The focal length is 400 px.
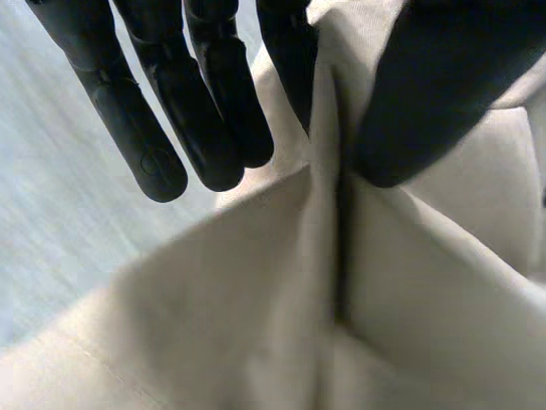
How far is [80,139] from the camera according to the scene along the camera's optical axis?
0.64 meters

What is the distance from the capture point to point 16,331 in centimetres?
59.8

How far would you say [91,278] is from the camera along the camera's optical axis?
0.65 metres

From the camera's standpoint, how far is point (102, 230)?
0.66 meters

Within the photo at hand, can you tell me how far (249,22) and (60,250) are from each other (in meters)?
0.56

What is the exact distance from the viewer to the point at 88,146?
0.65m

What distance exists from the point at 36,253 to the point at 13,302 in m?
0.08

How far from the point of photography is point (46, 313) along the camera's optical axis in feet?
2.03

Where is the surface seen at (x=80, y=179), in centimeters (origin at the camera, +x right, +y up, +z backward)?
(-31.5, 4.2, -64.1)

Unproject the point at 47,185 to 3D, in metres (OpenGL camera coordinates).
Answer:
(-0.356, 0.031, -0.617)

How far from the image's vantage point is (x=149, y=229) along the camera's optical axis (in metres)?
0.70

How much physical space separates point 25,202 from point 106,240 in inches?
5.31

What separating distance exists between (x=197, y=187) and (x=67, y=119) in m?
0.24

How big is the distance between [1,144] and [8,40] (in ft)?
0.52

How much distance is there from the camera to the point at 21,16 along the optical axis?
23.39 inches

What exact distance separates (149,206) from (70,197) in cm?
12.7

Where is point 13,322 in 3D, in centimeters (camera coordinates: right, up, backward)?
(-39.4, -17.8, -59.5)

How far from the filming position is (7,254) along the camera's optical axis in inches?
23.23
